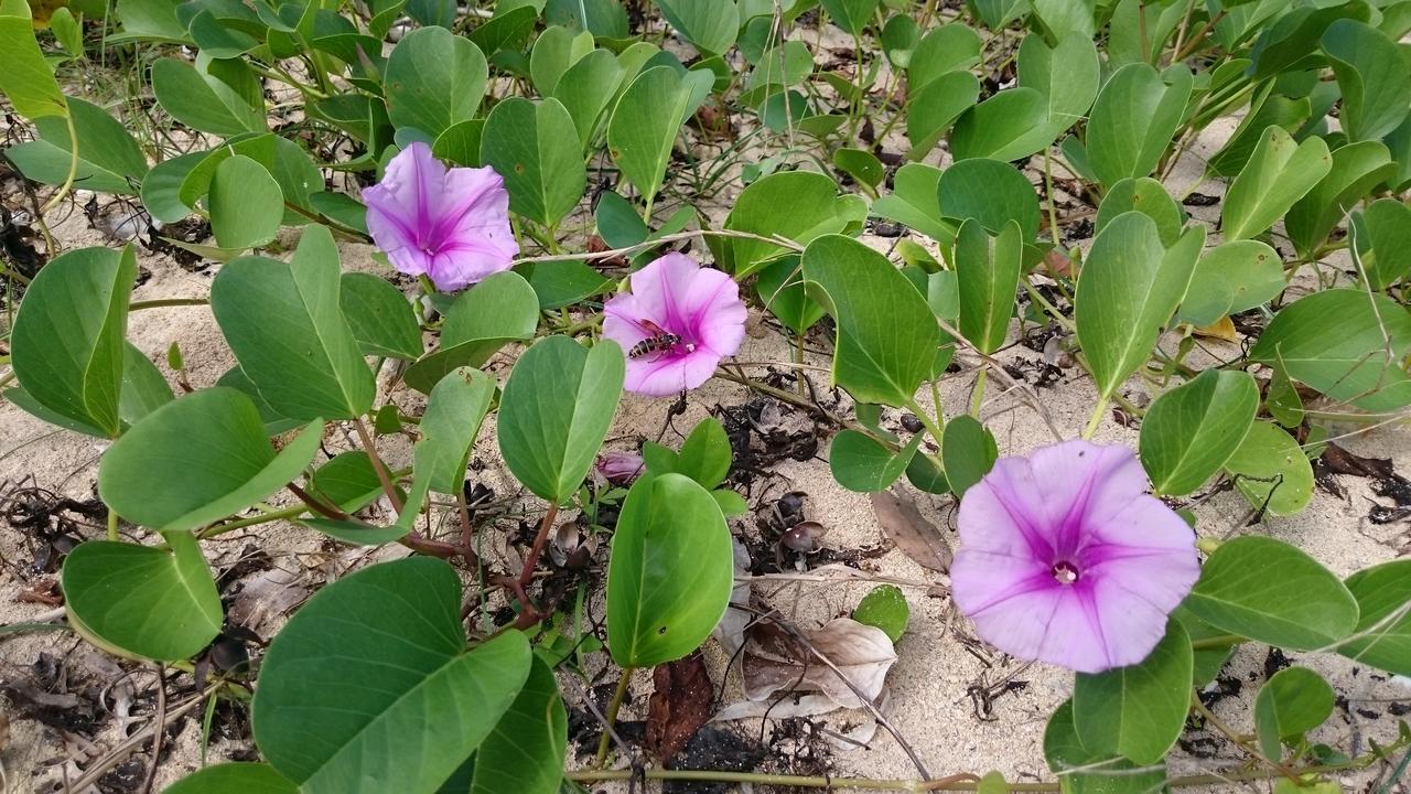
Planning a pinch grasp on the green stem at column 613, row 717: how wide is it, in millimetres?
In reality, the green stem at column 613, row 717 is 3 millimetres wide.

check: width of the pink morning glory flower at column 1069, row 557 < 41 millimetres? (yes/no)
no

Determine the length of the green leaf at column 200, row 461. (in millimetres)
A ruler laid along the green leaf at column 200, row 461 would read about 57 millimetres.

